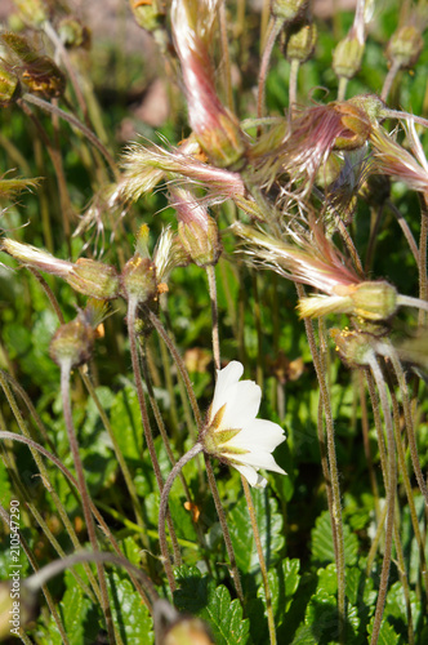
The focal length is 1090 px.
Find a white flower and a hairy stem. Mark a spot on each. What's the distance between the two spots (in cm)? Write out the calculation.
White flower: at (241, 427), depth ~ 24.4 cm
Hairy stem: at (165, 511), depth ~ 26.1 cm
Gap across the image ~ 2.8 cm
Depth gap = 26.1 - 24.4 = 1.7 cm
Distance = sqrt(gap across the image**2 + depth gap**2) = sqrt(2.8**2 + 1.7**2) = 3.3 cm
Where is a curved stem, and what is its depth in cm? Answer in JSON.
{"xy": [145, 416], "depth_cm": 24.7}
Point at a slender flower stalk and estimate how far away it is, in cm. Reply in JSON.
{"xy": [331, 470], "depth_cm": 25.0}
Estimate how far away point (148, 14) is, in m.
0.332
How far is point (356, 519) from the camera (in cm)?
31.9
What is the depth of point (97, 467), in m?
0.338
